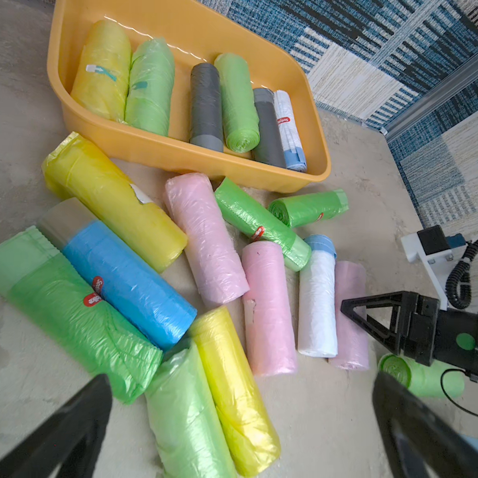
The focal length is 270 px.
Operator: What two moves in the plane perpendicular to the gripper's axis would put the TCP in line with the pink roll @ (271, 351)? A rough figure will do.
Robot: right 3 cm, then down 13 cm
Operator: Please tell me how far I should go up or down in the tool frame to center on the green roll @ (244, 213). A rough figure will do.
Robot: down 4 cm
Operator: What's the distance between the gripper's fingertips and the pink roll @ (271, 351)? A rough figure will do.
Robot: 18 cm
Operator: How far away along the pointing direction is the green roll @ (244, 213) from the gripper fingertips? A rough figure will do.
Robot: 23 cm
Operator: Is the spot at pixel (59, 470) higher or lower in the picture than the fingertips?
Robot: lower
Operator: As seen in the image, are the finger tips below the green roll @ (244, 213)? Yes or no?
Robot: yes
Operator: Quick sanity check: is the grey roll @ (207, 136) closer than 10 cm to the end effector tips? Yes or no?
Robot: no
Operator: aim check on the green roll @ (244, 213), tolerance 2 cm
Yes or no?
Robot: no
